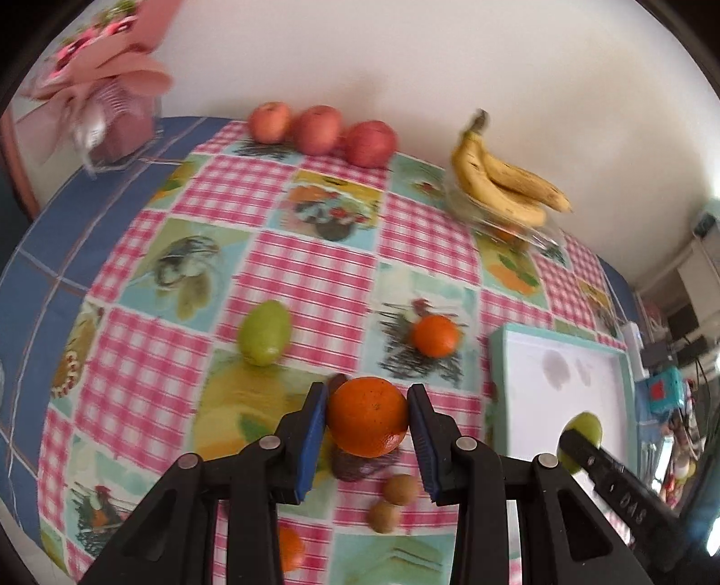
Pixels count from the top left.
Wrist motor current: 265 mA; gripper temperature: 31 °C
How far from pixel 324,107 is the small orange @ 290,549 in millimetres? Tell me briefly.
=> Approximately 478 millimeters.
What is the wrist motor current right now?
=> 265 mA
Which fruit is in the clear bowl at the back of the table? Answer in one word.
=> Bananas
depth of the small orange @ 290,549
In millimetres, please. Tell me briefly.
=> Its depth is about 117 millimeters.
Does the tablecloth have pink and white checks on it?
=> Yes, it does
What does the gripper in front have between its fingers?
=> An orange fruit
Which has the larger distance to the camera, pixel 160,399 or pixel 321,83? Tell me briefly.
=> Pixel 321,83 is more distant.
